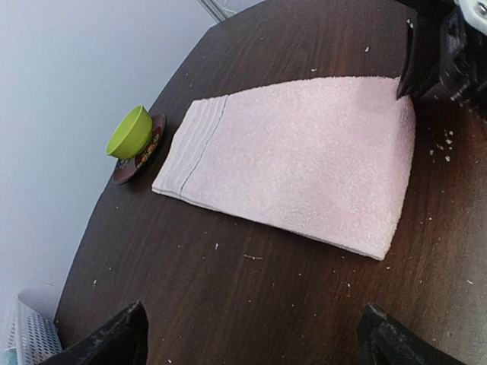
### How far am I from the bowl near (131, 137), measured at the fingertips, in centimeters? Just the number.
39.0

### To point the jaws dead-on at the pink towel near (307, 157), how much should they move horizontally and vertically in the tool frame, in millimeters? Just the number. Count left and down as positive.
-43, -28

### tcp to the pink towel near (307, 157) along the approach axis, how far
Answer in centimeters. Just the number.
13.0

